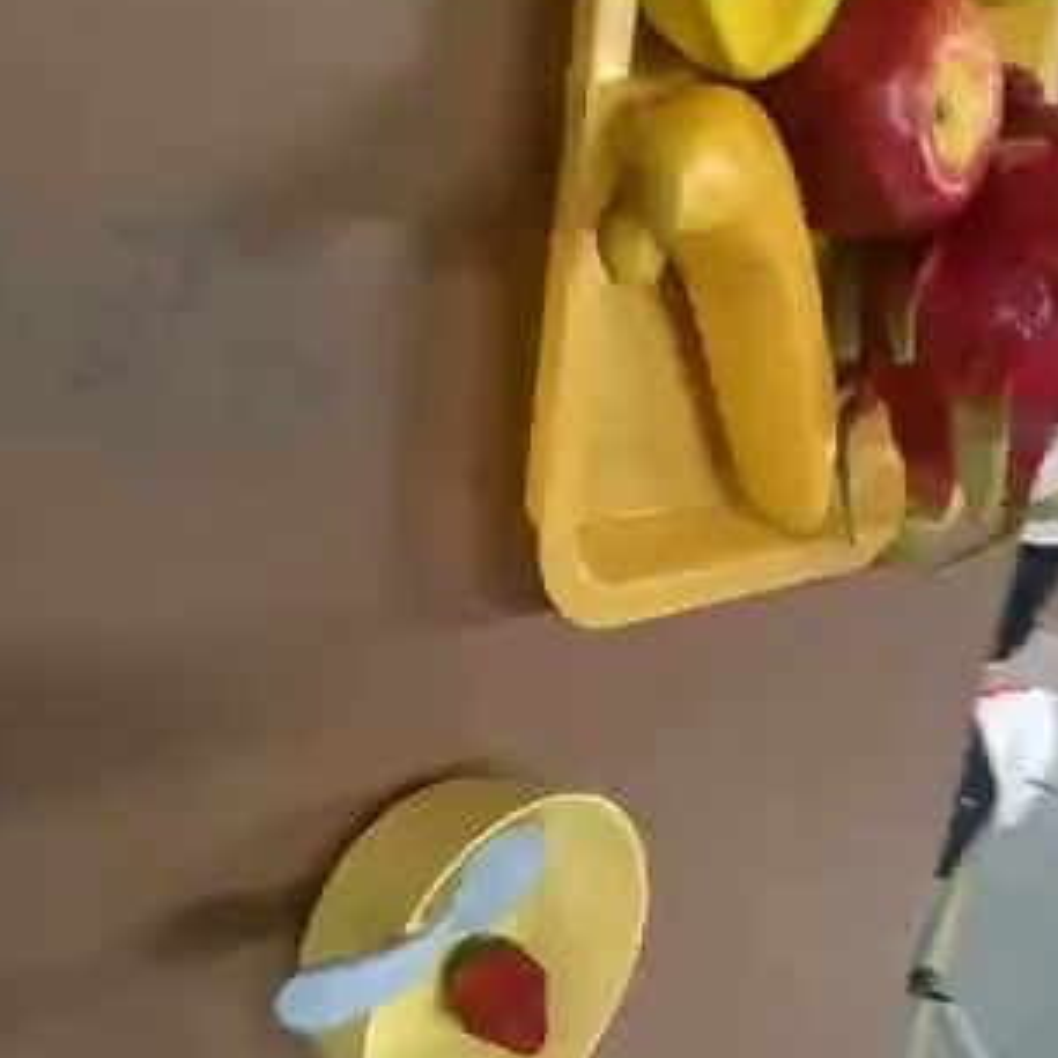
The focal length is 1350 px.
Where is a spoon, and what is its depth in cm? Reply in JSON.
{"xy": [348, 990], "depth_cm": 32.1}
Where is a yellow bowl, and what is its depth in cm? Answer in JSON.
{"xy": [556, 900], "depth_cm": 44.5}
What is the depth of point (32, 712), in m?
0.302
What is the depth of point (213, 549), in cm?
32.5
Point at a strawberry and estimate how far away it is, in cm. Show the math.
Position in the image: (501, 997)
Opposite edges: (477, 1039), (522, 949)
Span in pixels = sqrt((522 - 477)**2 + (1039 - 949)**2) = 101 px
True span ~ 3.2 cm
Depth = focal length * true span / span in pixels = 1350 * 3.2 / 101 = 42.8 cm
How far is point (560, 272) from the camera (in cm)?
35.6
